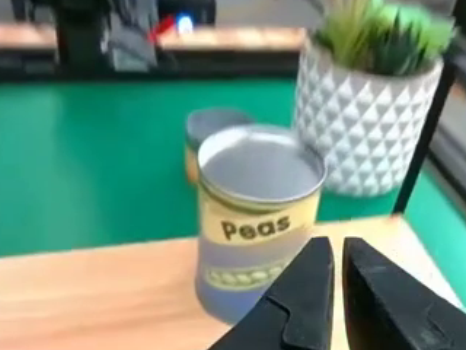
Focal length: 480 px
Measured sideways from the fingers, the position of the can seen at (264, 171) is 3 centimetres left.
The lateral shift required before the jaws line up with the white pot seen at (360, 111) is 4 centimetres right.
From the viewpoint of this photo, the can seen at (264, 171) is 24 centimetres away.
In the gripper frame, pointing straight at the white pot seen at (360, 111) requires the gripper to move down.
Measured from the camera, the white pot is 40 centimetres away.
